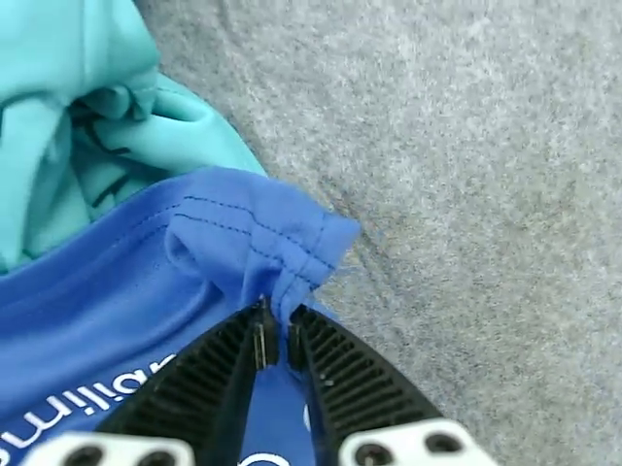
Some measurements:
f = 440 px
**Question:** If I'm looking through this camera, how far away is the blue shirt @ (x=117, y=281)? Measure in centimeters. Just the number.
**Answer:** 15.1

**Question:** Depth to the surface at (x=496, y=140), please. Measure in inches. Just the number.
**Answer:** 6.9

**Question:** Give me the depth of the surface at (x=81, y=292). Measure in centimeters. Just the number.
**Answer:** 14.8

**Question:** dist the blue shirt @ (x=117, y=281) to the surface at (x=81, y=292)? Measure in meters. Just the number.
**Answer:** 0.012

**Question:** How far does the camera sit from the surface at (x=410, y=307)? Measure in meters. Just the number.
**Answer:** 0.186

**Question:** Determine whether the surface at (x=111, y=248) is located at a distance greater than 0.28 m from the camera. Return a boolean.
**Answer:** False

